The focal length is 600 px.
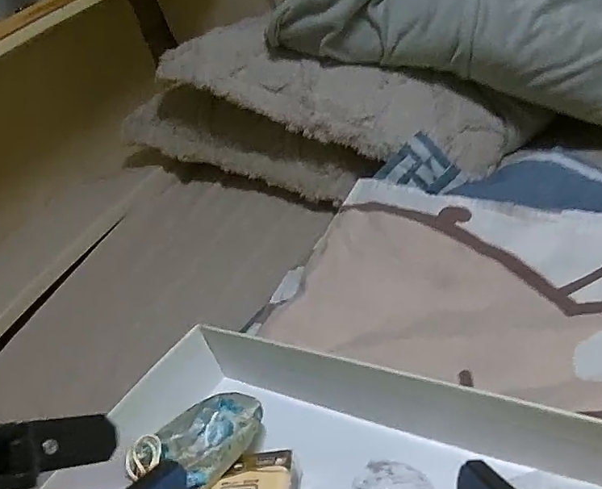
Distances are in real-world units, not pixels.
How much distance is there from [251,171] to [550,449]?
1.632 feet

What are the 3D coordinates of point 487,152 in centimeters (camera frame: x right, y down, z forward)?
(18.9, -9.7, 59.2)

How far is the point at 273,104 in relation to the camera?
637 mm

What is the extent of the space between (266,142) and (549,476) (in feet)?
1.65

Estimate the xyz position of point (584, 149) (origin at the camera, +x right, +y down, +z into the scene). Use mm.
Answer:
(296, -107, 583)

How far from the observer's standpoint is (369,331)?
432 mm

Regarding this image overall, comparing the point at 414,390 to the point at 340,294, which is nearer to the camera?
the point at 414,390

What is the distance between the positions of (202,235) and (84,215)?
20.7cm

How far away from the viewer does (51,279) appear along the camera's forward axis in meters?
0.68

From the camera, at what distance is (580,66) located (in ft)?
1.70

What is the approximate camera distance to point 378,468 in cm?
28.3

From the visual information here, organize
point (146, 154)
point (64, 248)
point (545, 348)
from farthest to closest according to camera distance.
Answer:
point (146, 154)
point (64, 248)
point (545, 348)

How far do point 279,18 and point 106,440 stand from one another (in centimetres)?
49.8

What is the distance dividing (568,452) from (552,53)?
397 millimetres

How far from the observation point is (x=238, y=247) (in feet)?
2.07

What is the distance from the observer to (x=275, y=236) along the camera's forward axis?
632mm

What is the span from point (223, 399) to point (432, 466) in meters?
0.13

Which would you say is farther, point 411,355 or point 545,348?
point 411,355

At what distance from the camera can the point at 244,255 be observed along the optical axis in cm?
61.8

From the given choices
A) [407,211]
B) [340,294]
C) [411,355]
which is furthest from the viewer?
[407,211]

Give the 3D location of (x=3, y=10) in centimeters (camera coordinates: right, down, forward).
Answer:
(-50.9, -41.6, 89.7)

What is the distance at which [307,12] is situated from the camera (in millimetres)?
585
